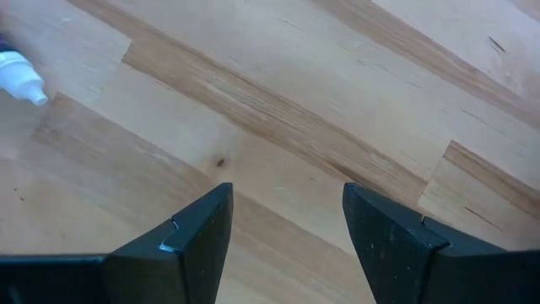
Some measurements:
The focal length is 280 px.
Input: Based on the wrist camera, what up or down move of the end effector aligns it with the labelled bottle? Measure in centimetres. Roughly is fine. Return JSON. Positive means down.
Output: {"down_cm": -4}
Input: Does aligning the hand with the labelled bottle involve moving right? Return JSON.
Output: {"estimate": false}
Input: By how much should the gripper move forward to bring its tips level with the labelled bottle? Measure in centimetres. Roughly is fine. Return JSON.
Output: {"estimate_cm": 4}
